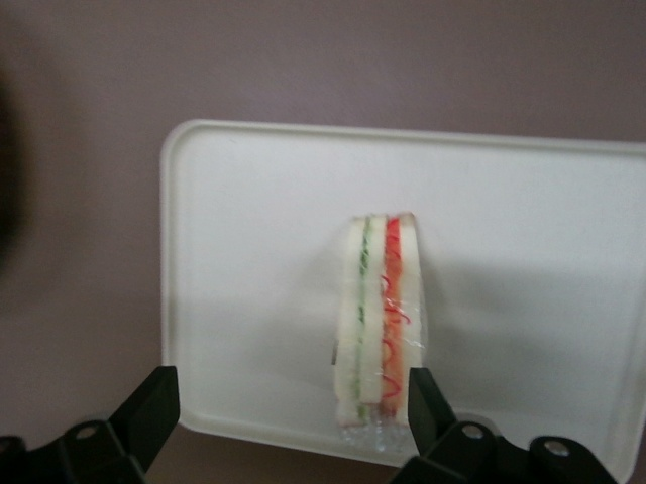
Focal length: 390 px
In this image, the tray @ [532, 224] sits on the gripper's right.
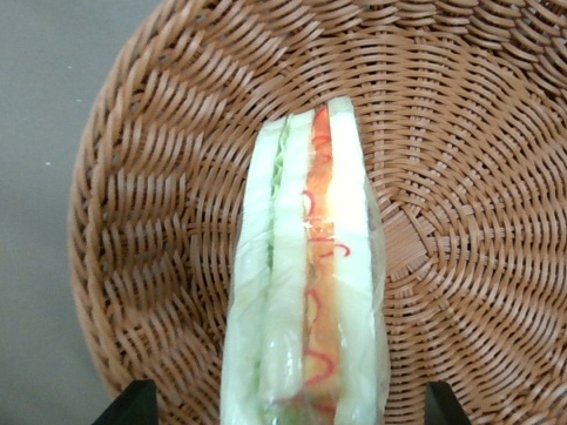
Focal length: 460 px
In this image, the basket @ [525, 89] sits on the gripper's right.
